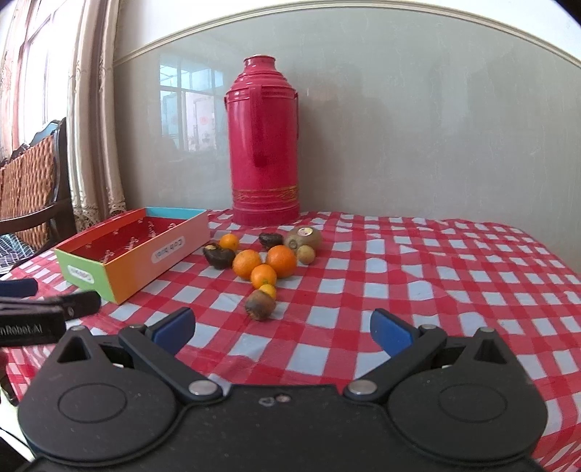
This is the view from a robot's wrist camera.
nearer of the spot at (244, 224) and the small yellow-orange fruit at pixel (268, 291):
The small yellow-orange fruit at pixel (268, 291)
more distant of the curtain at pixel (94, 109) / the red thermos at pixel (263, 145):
The curtain
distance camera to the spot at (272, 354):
0.225 m
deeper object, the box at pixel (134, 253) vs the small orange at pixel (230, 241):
The small orange
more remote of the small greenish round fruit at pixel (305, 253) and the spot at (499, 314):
The small greenish round fruit at pixel (305, 253)
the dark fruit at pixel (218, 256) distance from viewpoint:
0.375 m
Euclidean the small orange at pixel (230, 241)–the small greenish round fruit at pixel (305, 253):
0.124 m
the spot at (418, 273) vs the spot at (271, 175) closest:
The spot at (418, 273)
